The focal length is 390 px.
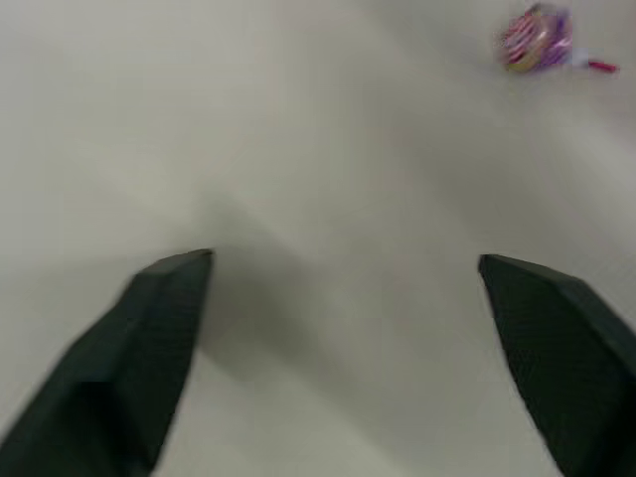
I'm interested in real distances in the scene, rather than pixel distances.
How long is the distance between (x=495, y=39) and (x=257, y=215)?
0.128 m

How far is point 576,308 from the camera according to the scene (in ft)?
0.216

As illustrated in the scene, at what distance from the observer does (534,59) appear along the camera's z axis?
0.158 m

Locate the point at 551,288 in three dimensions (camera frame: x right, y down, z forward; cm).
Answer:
(4.4, 0.9, 7.3)

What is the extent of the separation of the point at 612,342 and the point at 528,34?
14.2 centimetres

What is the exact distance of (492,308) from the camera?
0.097 metres

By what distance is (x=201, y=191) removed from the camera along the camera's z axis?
4.37 inches

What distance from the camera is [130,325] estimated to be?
0.062 m

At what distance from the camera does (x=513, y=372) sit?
84 millimetres

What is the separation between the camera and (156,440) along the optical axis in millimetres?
68

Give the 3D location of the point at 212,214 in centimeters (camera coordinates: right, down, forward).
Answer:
(-3.0, -0.7, 11.1)

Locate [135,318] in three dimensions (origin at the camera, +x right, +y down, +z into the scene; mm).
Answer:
(-30, 13, 64)

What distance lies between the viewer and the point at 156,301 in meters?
0.068

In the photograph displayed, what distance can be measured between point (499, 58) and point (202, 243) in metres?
0.142

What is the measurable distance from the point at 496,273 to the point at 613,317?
0.103 feet

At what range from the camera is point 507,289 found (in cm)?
9.0
